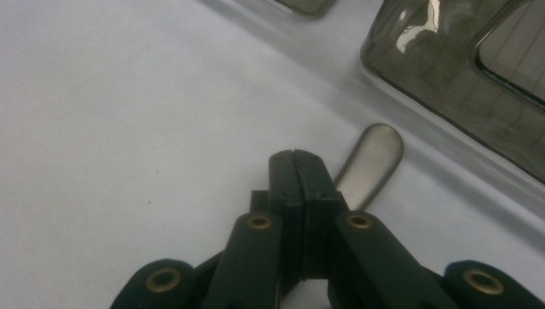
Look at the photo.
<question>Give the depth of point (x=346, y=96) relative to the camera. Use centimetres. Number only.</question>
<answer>13.2</answer>
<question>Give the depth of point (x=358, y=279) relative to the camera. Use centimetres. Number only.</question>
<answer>5.6</answer>
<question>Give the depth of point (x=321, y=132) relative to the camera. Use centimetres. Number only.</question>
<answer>12.6</answer>
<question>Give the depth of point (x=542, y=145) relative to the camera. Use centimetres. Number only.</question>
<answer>10.3</answer>
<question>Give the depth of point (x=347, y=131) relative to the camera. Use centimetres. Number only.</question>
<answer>12.6</answer>
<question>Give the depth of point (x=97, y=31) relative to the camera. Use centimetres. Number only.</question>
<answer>14.2</answer>
